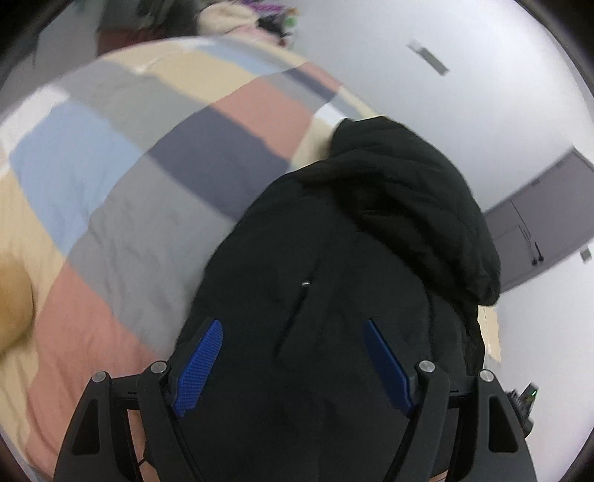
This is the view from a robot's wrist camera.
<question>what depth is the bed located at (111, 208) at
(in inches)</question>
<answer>From the lens, the bed located at (111, 208) is about 7.0 in away.</answer>
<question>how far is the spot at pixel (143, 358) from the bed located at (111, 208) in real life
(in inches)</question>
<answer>The bed located at (111, 208) and the spot at pixel (143, 358) are 6.1 in apart.</answer>
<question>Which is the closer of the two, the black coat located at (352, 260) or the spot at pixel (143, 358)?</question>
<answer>Weighing the black coat located at (352, 260) against the spot at pixel (143, 358) for camera distance, the nearer is the spot at pixel (143, 358).</answer>
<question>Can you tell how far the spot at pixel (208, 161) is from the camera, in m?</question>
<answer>From where the picture was taken, the spot at pixel (208, 161) is about 0.263 m away.</answer>
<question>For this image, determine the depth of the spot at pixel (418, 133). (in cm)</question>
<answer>From the viewpoint of this photo, the spot at pixel (418, 133) is 144.9 cm away.</answer>
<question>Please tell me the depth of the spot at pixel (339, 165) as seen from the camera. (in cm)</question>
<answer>The depth of the spot at pixel (339, 165) is 26.4 cm.</answer>
